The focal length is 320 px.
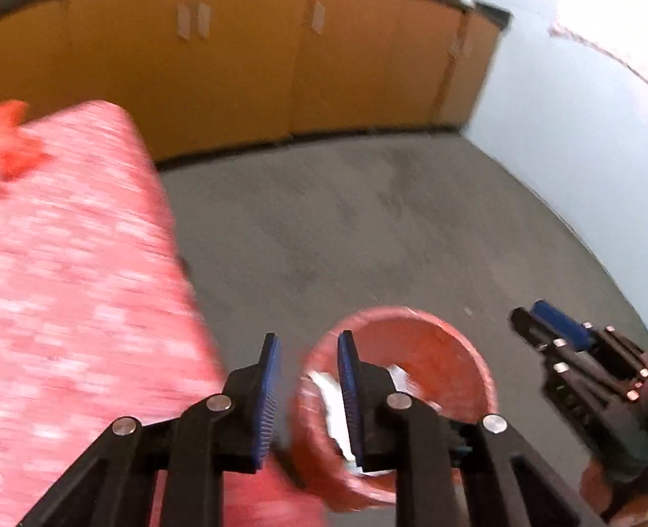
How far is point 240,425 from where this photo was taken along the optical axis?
7.3cm

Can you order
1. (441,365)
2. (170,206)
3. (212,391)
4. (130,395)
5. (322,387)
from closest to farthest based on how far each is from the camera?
(130,395)
(212,391)
(322,387)
(441,365)
(170,206)

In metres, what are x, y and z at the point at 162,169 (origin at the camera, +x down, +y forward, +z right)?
(-0.348, 1.021, -0.590)

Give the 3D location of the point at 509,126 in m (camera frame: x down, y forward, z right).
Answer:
(-0.752, 1.410, 1.034)

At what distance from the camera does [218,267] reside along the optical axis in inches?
31.46

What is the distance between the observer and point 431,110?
55.81 inches

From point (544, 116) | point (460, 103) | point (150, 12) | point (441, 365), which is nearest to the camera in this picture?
point (441, 365)

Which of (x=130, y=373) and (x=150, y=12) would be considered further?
(x=150, y=12)

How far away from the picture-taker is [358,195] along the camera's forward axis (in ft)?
3.57

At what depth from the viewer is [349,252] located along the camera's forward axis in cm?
90.9

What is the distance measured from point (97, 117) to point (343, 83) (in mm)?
1020

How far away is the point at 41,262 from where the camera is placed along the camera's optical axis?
0.494 feet

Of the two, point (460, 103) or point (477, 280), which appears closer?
point (477, 280)

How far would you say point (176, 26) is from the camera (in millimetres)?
641

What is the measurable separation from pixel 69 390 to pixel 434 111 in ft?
5.66

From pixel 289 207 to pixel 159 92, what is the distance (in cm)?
56.6

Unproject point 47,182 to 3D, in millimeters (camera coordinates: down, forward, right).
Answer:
(-75, 201, -254)

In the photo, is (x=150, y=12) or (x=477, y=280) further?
(x=477, y=280)

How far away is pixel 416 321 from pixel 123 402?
420 mm

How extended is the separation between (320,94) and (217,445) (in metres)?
1.23

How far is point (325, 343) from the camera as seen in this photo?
41.2 cm

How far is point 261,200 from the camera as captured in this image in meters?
0.99

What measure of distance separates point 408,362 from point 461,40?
1.47m
